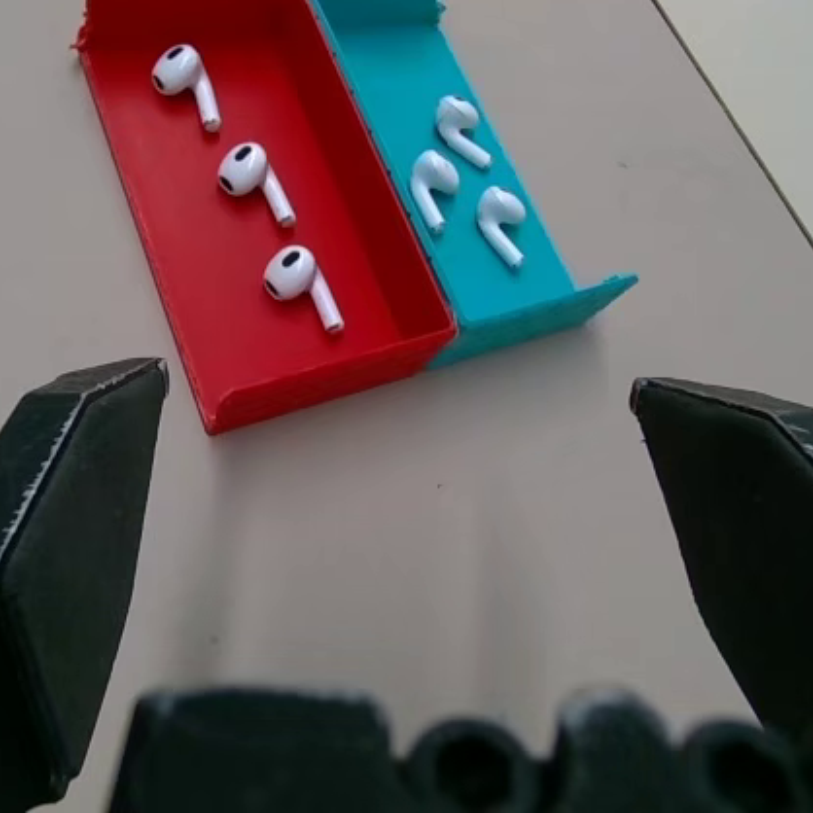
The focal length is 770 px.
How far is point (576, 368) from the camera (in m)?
0.273
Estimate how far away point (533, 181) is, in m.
0.307
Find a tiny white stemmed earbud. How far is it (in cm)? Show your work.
Position in the image: (458, 113)
Edges: (450, 96), (470, 164)
Size in the image = √((470 − 450)² + (164 − 96)²) = 71 px
Actual size ≈ 2.6 cm
Depth = focal length × actual size ÷ size in the image = 770 × 2.6 ÷ 71 = 28.2 cm
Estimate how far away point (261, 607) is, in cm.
20.6
